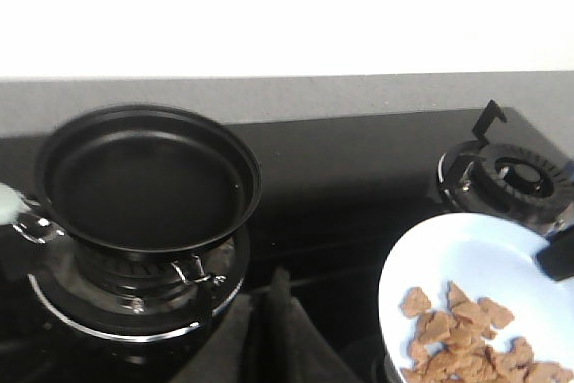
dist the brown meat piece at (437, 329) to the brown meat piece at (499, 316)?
5.9 cm
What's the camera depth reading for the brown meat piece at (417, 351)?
32.8 cm
